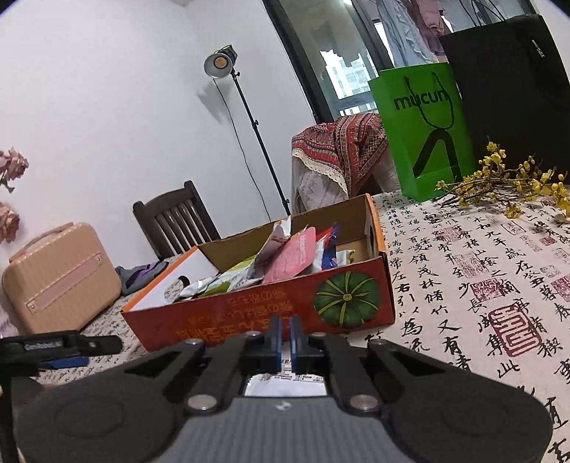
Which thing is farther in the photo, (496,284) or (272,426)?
(496,284)

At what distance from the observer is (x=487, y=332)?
6.44 inches

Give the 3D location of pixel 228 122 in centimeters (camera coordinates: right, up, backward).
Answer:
(-42.6, 82.7, -194.2)

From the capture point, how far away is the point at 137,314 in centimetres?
29.5

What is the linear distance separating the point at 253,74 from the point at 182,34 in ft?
2.265

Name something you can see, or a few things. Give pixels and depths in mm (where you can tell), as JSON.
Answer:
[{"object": "thin white packet", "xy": [286, 384]}, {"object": "black bag", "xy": [513, 93]}, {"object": "green bag", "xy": [421, 130], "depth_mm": 462}]

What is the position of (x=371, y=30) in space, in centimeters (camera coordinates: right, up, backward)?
(61.8, 148.8, -154.1)

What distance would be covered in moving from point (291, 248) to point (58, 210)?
0.822 metres

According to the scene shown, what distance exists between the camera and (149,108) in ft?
3.871

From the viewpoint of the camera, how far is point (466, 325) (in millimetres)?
182

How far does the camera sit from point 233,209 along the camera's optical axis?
171.2 cm

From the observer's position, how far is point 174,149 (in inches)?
51.12

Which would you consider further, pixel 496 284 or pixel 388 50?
pixel 388 50

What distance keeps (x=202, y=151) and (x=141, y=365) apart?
1.637 meters

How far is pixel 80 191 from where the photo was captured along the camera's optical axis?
75.0cm

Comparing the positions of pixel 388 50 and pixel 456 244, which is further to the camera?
pixel 388 50

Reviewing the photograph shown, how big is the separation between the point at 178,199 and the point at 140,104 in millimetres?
535

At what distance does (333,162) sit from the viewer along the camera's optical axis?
1113 millimetres
